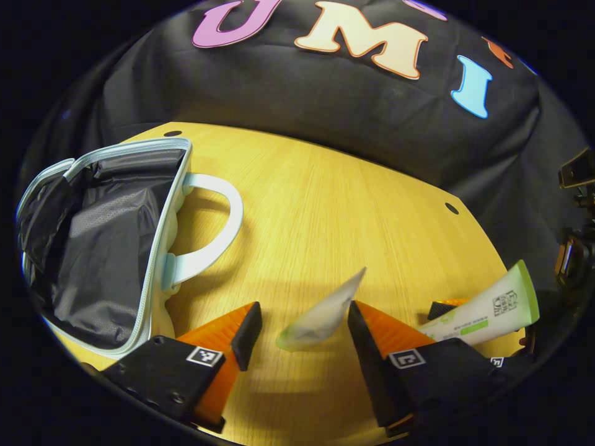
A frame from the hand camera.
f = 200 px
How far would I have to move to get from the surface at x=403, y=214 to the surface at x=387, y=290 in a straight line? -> 21 cm
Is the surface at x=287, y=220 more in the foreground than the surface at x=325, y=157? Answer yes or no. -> Yes
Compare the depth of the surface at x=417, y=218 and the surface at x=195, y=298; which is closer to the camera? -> The surface at x=195, y=298
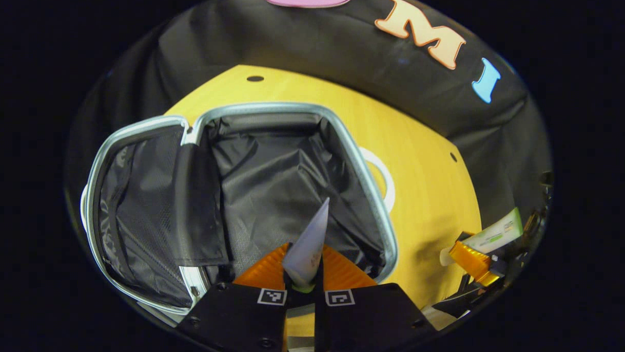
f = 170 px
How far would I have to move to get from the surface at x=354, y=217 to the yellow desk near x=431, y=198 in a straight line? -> 29 cm
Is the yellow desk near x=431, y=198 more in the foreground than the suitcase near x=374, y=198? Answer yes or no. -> No
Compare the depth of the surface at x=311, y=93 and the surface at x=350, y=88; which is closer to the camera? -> The surface at x=311, y=93
